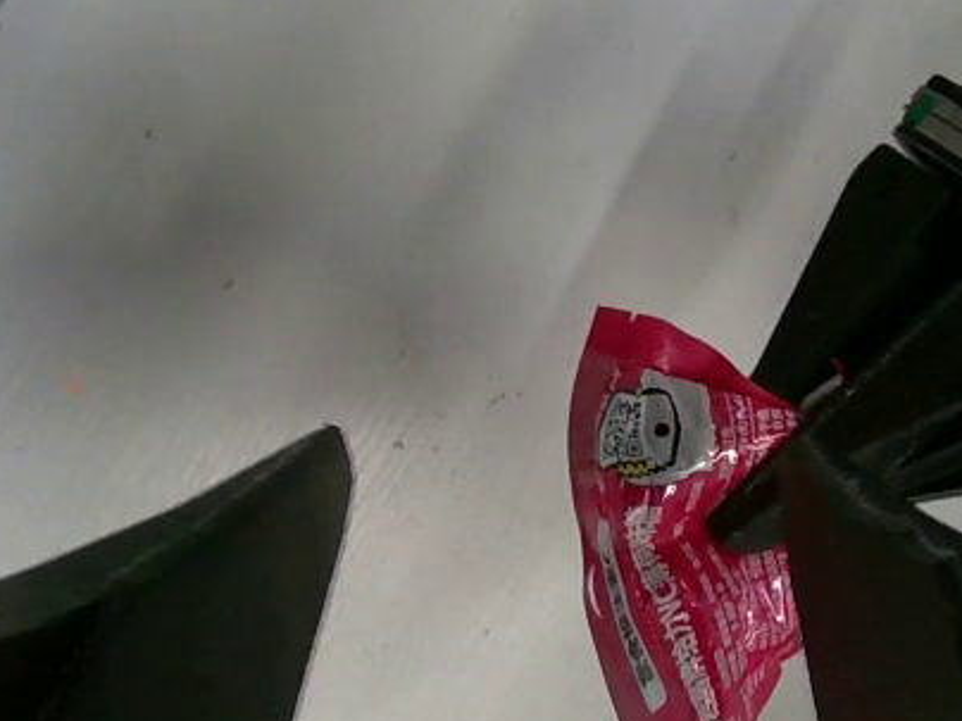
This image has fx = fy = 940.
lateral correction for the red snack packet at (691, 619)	2.3 cm to the right
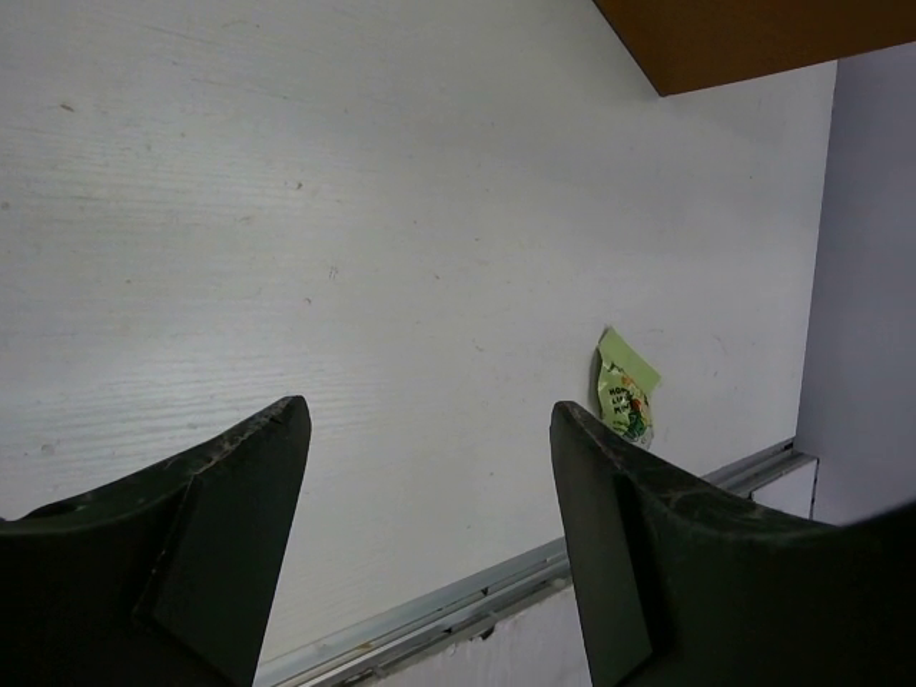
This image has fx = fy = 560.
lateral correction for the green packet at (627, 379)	14.2 cm to the right
